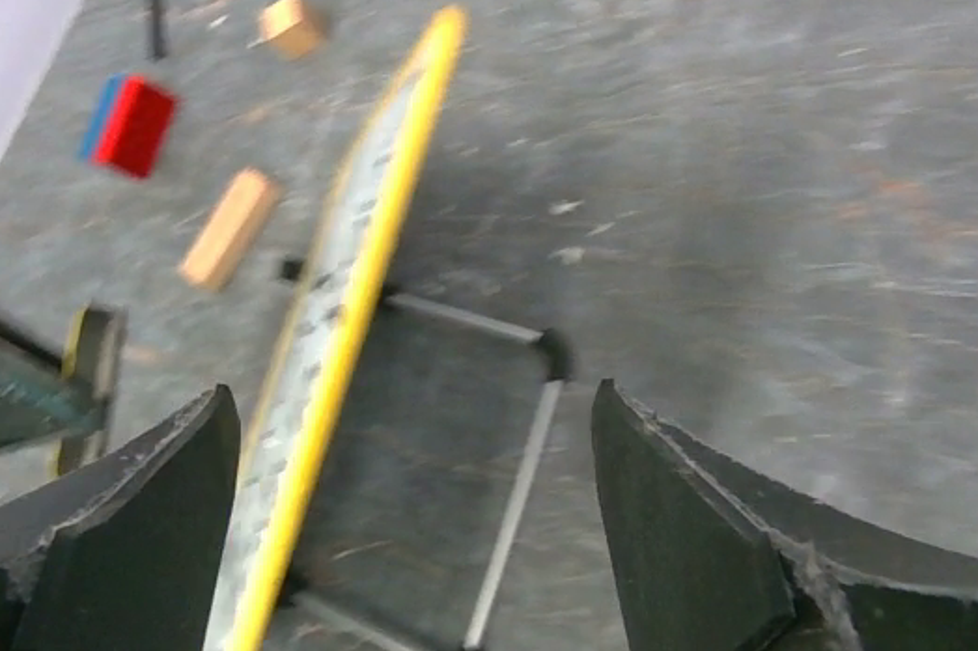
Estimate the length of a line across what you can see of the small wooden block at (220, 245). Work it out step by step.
Real span ≈ 7.7 cm
Endpoints: (196, 286), (264, 175)
Span in the image = sqrt((264 - 196)^2 + (286 - 175)^2) = 130 px
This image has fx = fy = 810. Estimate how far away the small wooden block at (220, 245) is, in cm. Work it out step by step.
Depth = focal length * real span / span in the image = 810 * 7.7 / 130 = 48.0 cm
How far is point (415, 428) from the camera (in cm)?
39.0
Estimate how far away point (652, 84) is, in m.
0.373
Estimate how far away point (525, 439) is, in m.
0.360
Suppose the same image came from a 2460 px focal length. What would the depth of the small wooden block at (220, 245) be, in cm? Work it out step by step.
Depth = focal length * real span / span in the image = 2460 * 7.7 / 130 = 145.7 cm
